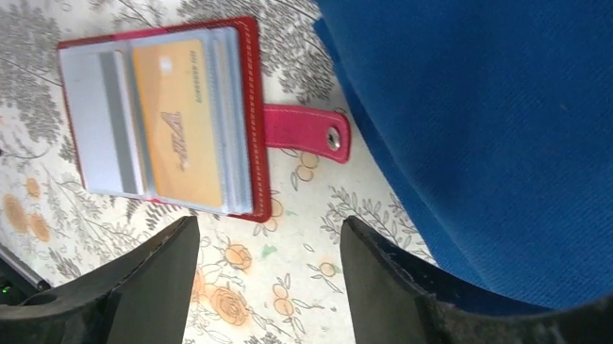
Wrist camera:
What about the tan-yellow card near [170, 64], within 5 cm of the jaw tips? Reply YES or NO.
NO.
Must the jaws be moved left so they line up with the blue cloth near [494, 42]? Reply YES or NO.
NO.
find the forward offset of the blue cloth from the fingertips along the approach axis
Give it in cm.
2.1 cm.
